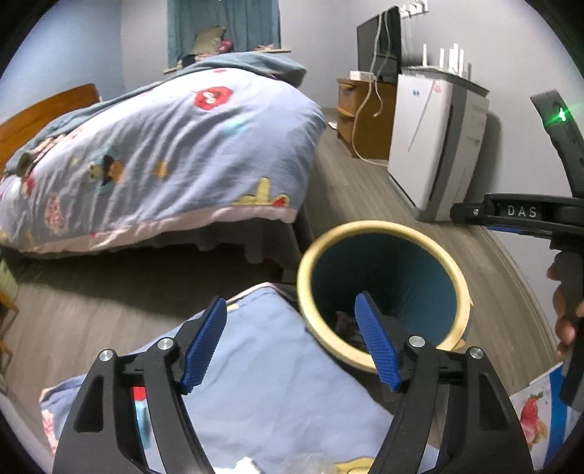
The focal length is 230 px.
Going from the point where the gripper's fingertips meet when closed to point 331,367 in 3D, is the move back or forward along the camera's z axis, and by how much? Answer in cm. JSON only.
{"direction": "forward", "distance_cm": 9.8}

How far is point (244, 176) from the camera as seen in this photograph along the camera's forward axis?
30.1 centimetres

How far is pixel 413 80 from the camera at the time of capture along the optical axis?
62.2 cm

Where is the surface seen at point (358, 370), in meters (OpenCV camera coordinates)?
(0.078, 0.154, 0.226)

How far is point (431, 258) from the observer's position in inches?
13.16

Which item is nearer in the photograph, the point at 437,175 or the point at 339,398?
the point at 339,398

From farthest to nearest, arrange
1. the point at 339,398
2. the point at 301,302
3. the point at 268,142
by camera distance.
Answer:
the point at 268,142 → the point at 301,302 → the point at 339,398

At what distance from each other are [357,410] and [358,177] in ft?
3.588

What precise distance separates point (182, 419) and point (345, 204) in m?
0.927

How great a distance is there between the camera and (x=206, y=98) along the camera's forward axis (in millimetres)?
345

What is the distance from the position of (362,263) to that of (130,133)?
0.567 metres

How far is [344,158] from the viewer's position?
4.279 ft

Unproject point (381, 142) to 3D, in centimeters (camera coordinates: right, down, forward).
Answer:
(54.3, -60.3, 120.3)

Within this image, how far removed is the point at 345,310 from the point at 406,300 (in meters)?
0.143

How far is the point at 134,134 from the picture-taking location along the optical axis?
0.358m

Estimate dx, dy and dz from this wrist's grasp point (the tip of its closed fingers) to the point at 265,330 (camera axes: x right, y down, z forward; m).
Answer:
(-0.033, 0.078, 0.136)

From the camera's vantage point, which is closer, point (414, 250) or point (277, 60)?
point (414, 250)

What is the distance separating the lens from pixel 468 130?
539 millimetres

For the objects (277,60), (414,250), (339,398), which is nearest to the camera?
(339,398)

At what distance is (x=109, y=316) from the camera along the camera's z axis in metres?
0.505

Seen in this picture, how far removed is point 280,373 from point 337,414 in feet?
0.266

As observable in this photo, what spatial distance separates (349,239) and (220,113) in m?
0.308

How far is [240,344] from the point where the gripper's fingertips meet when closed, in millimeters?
166

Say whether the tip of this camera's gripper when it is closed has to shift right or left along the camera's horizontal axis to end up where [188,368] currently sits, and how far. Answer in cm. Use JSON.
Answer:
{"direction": "left", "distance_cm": 3.6}

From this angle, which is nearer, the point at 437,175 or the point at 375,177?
the point at 437,175

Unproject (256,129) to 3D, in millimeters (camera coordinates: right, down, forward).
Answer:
(-52, -164, 298)

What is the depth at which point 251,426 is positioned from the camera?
0.585ft
